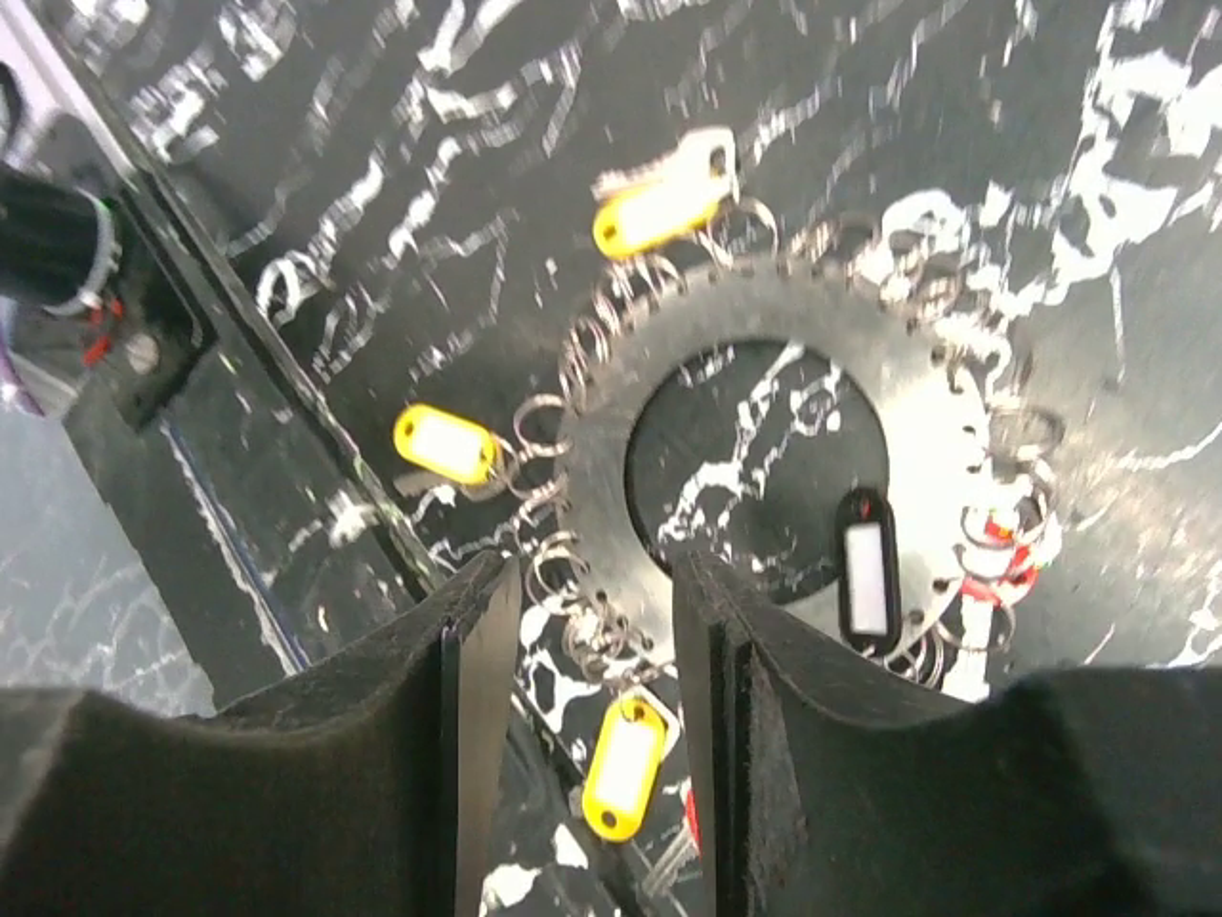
With the yellow tag at pixel (440,440) as the goal, is the required motion of the key at pixel (684,849) to the left or to the right in the image?
Options: right | left
left
Compared with 0.04 m, is the yellow tag at pixel (440,440) wider?
Options: No | Yes
No
In the frame, which way do you look from the key at pixel (684,849) to find the yellow tag at pixel (440,440): down or up?
Options: up | down
up
